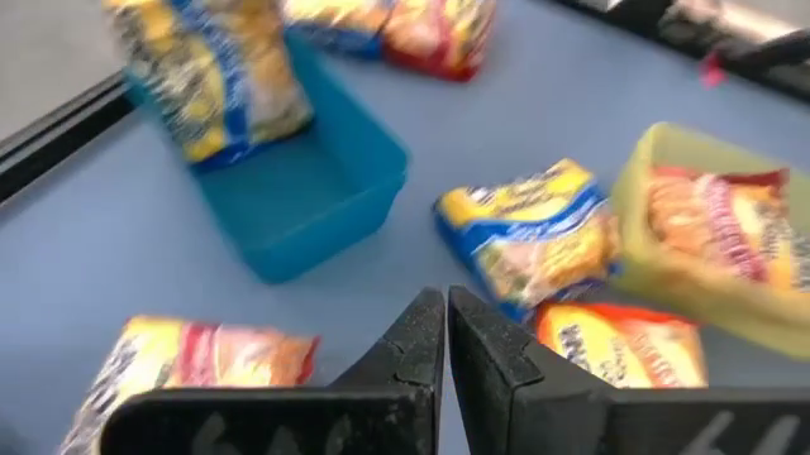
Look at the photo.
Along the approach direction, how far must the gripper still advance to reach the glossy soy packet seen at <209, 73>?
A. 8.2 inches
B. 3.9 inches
A
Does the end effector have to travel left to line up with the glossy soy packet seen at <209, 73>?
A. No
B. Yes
B
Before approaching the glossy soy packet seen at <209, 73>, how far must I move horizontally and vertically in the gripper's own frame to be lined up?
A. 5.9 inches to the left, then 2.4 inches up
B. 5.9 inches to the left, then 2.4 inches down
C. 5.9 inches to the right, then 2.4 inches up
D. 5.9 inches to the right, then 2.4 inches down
A
